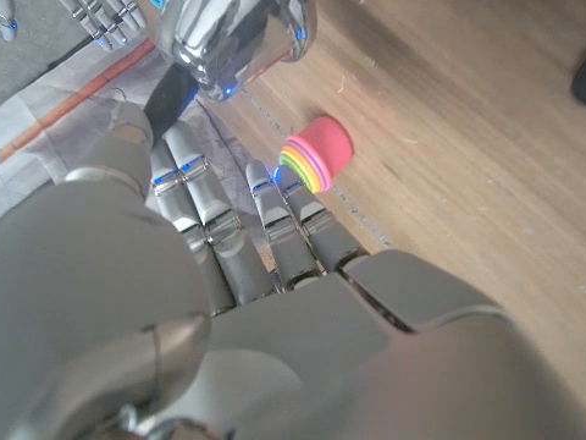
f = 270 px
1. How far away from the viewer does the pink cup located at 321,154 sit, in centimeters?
27.2
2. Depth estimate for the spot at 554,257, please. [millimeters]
200
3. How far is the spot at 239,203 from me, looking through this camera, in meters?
0.678
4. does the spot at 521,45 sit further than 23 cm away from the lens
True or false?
false
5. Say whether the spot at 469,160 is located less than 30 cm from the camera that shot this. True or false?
true
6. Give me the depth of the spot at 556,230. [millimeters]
186
